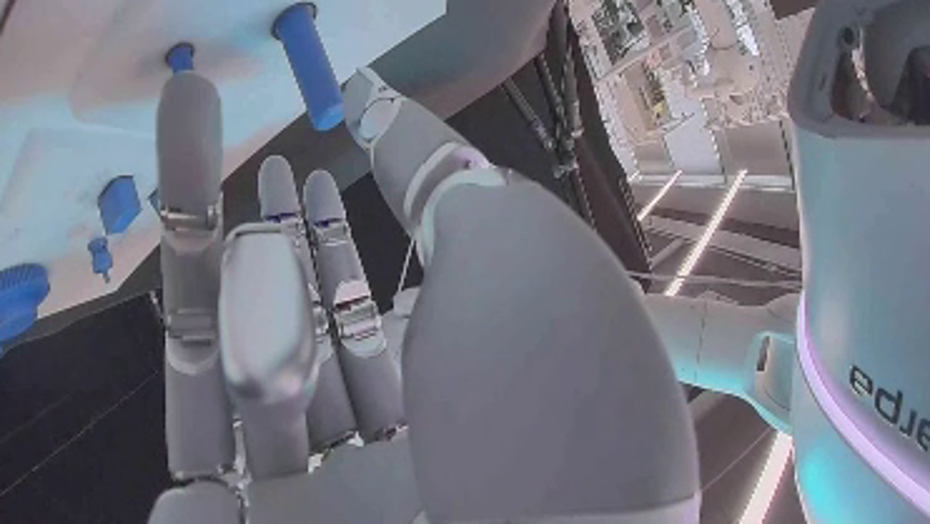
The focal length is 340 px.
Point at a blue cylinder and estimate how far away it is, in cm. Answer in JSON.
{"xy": [294, 26], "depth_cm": 12.7}
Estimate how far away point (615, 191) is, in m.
1.441
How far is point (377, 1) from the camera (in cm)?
16.8
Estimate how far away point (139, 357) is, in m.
0.659
